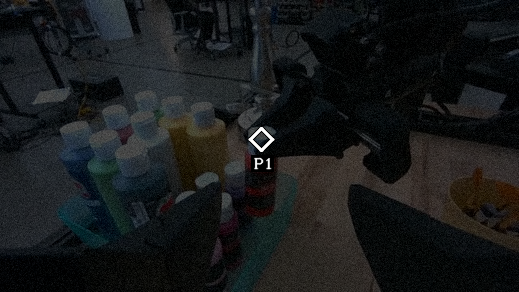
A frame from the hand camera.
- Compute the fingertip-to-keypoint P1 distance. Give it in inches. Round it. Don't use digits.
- five inches
